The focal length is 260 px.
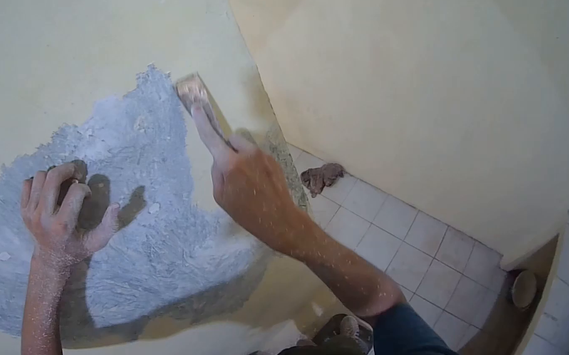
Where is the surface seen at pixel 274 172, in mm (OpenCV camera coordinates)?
(-11, -5, 274)

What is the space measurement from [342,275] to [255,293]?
2.112ft

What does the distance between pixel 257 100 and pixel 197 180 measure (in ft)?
0.510

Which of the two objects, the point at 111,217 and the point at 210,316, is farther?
the point at 210,316

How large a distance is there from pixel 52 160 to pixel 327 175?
2.357m

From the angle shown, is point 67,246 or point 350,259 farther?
point 350,259

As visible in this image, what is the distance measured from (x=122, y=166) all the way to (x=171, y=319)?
18.01 inches

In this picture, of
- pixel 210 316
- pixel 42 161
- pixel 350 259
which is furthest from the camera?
pixel 210 316

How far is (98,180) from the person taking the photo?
24.3 cm

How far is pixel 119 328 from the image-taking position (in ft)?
1.294

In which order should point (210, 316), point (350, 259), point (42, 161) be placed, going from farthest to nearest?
point (210, 316) → point (350, 259) → point (42, 161)

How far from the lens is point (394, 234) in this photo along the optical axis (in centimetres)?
206.1

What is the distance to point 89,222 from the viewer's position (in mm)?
250

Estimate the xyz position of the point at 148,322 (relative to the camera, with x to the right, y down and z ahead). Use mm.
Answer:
(-287, 341, 455)

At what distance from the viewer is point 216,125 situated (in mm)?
291

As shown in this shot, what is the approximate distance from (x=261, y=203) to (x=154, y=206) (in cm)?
17.3

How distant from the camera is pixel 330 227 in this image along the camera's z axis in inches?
92.06

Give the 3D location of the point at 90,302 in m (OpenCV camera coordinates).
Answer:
(-0.312, 0.227, 0.305)

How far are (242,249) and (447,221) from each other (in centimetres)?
213.2

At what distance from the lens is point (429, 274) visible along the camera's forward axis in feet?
6.259

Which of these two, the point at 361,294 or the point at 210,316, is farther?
the point at 210,316

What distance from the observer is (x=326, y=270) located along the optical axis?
289mm

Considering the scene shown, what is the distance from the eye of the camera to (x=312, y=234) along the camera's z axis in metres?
0.280
